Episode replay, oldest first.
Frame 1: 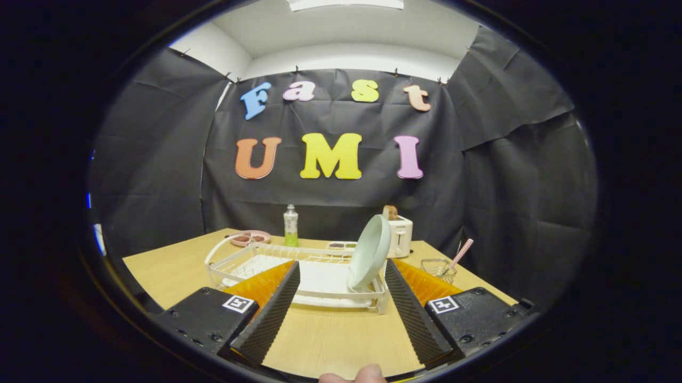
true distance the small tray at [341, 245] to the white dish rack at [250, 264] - 407 millimetres
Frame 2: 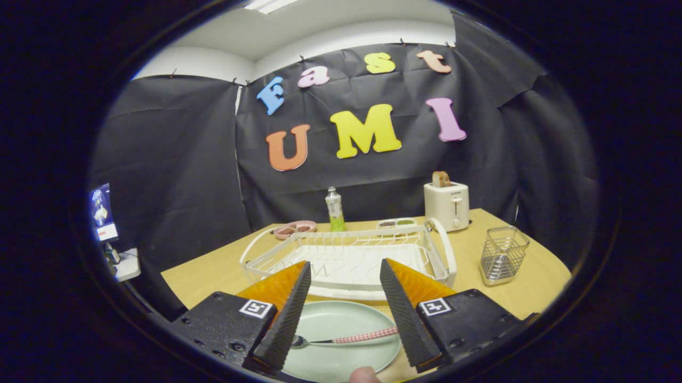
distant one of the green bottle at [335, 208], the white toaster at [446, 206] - The green bottle
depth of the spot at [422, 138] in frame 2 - 772 millimetres
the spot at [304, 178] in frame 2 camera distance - 946 millimetres
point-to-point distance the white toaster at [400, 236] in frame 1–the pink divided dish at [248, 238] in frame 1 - 652 millimetres
